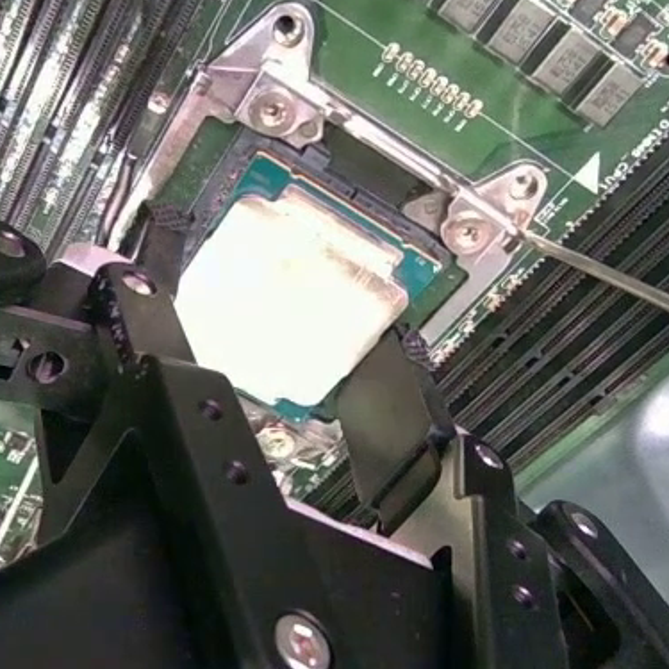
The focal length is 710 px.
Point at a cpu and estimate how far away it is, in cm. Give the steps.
Location: (286, 297)
Opposite edges: (209, 235), (375, 340)
Apparent span = sqrt((375 - 209)^2 + (340 - 235)^2) = 196 px
Real span ≈ 4.2 cm
Depth = focal length * real span / apparent span = 710 * 4.2 / 196 = 15.2 cm
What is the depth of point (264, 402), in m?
0.17
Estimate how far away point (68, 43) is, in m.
0.13
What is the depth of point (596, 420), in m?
0.17
